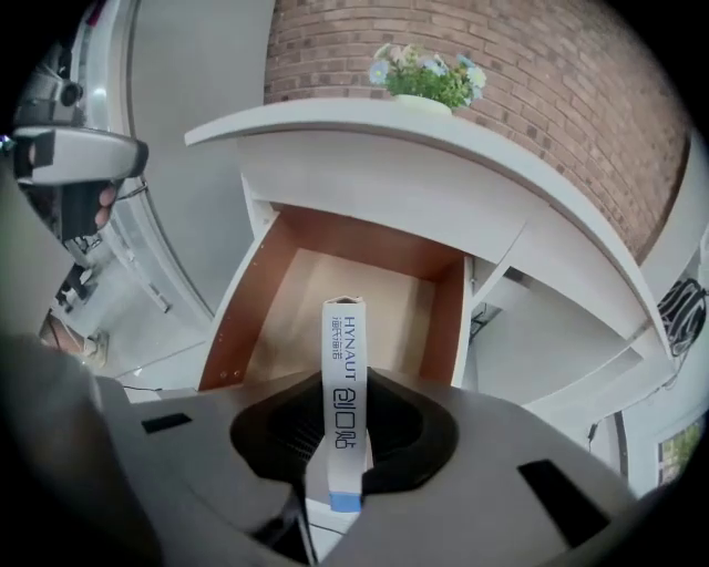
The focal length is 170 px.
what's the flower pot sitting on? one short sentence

It's on top of the white desk.

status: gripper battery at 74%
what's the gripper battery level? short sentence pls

The gripper battery is at 74%.

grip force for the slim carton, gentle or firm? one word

Gentle

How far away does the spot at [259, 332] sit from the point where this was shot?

Roughly 26 cm from the viewpoint.

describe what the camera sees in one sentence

A gripper holds a slim white box above an open, empty drawer of a white desk, with a flower pot on top and a brick-patterned wall behind.

